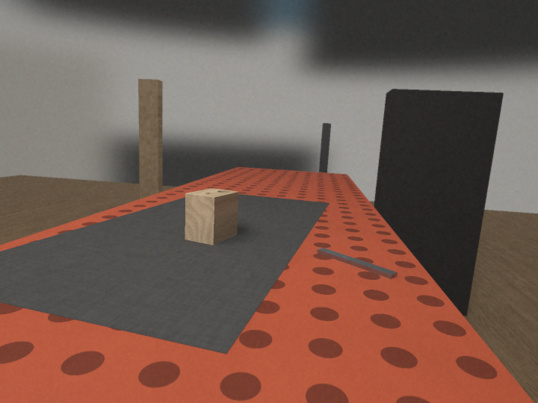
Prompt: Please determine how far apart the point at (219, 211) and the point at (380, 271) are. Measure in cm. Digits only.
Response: 22.1

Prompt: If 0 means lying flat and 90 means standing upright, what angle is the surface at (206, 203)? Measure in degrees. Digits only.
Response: 90

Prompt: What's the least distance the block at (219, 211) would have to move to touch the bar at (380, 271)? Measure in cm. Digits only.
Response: 13.1

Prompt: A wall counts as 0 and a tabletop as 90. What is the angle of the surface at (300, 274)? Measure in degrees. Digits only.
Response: 90

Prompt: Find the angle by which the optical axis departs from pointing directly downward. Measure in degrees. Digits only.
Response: 80

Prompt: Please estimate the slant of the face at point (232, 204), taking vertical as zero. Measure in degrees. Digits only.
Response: 0

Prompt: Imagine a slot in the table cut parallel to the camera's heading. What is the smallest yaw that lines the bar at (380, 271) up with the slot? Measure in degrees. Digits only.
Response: 43

